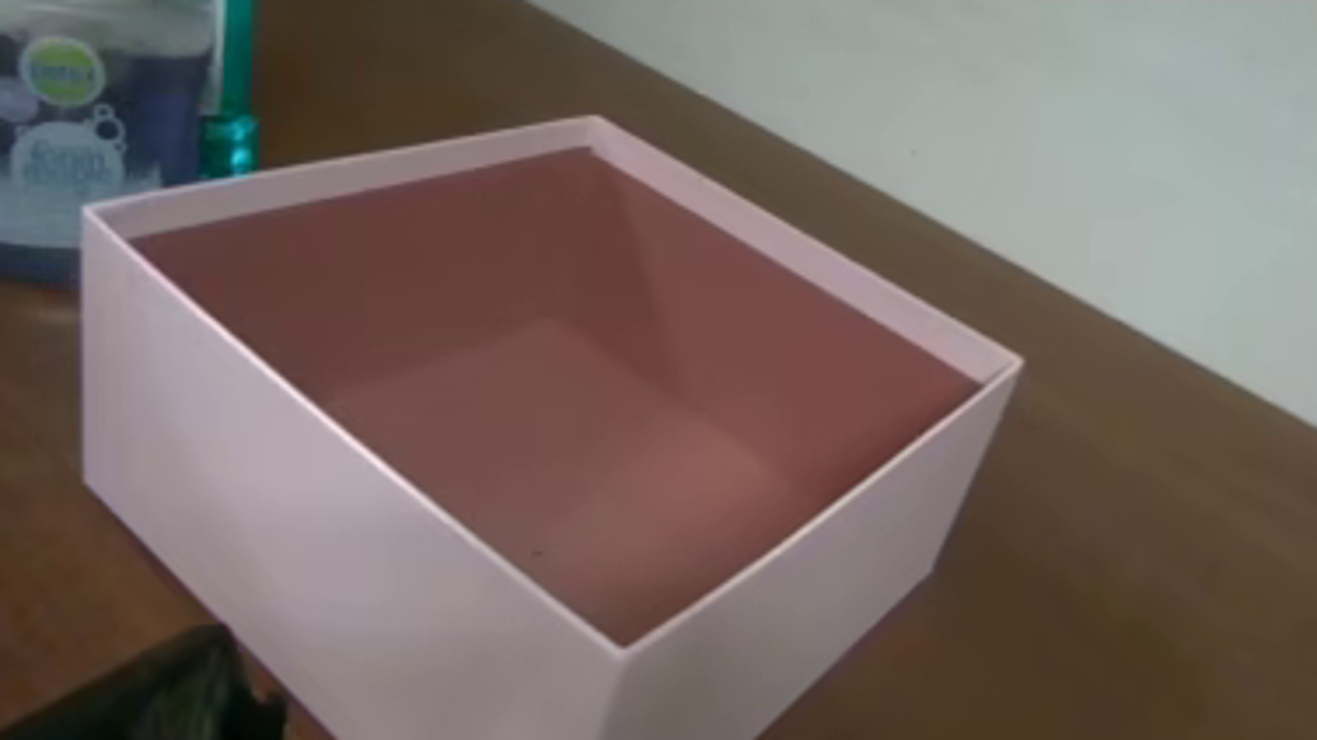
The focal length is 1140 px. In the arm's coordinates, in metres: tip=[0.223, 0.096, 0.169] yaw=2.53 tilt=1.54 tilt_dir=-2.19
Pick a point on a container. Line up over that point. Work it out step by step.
Container: pixel (393, 591)
Spot straight below the gripper: below the image
Error right in the image: about -0.057 m
Error up in the image: about 0.118 m
Image right, in the arm's axes = (cos(yaw), sin(yaw)) = (cos(2.53), sin(2.53)) = (-0.819, 0.574)
Image up, in the arm's axes = (-sin(yaw), cos(yaw)) = (-0.574, -0.819)
Move = error right * image right + error up * image up = -0.057 * (-0.819, 0.574) + 0.118 * (-0.574, -0.819) = (-0.021, -0.129) m
New position = tip + move = (0.223, 0.096) + (-0.021, -0.129) = (0.202, -0.033) m
Length of the move = sqrt((-0.021)^2 + (-0.129)^2) = 0.131 m
Lined up before moving (within 0.02 m)? 0.131 >= 0.02, so no
